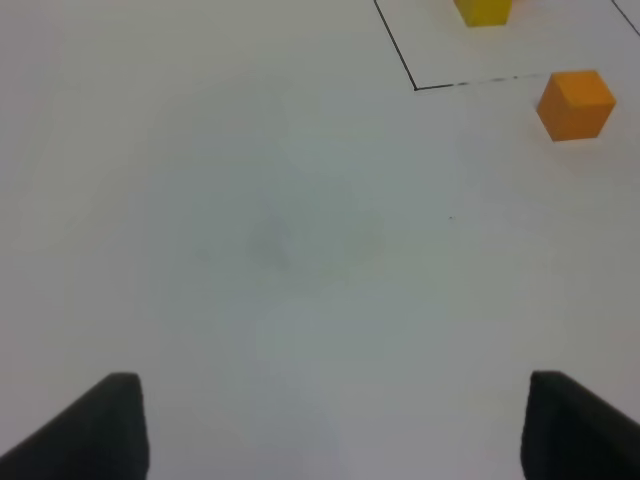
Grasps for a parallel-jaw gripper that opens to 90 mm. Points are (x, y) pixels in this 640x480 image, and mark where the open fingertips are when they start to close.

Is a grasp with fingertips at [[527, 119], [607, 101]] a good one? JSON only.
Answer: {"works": true}

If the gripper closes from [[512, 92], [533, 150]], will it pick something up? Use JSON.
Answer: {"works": false, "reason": "misses"}

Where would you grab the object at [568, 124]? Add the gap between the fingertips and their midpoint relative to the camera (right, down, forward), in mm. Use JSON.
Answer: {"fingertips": [[518, 119], [622, 111]], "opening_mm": 86, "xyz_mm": [204, -98, 496]}

